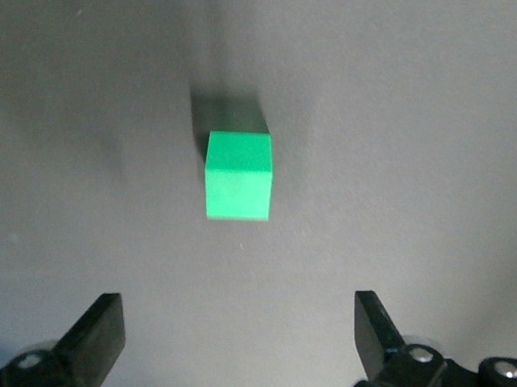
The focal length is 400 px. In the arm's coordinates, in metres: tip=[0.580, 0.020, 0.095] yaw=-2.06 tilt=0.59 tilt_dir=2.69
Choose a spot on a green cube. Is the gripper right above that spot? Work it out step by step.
Green cube: at (238, 161)
Where the gripper would land: (241, 207)
Offset right in the image ≈ -0.001 m
Offset up in the image ≈ 0.025 m
Image right, in the arm's axes = (cos(yaw), sin(yaw)) = (cos(-2.06), sin(-2.06)) = (-0.470, -0.883)
Image up, in the arm's axes = (-sin(yaw), cos(yaw)) = (0.883, -0.470)
Move = offset right × image right + offset up × image up = -0.001 × (-0.470, -0.883) + 0.025 × (0.883, -0.470) = (0.023, -0.011) m
Goal = tip + move = (0.580, 0.020) + (0.023, -0.011) = (0.603, 0.009) m
Distance to move = √(0.023² + (-0.011)²) = 0.025 m
Lined up (within 0.02 m)? 0.025 ≥ 0.02, so no
